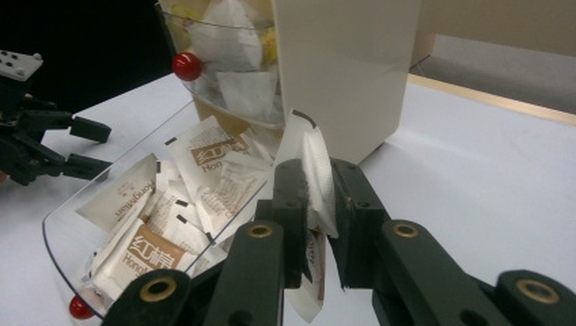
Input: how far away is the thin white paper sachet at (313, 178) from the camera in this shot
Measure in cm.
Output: About 9.5 cm.
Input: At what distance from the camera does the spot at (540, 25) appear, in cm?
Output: About 104.4 cm.
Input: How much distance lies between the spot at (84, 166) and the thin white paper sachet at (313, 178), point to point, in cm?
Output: About 29.2 cm.
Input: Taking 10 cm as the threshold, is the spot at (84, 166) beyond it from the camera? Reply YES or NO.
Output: YES.
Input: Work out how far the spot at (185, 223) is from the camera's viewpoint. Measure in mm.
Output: About 197 mm.
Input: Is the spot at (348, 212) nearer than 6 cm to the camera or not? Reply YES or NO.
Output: NO.
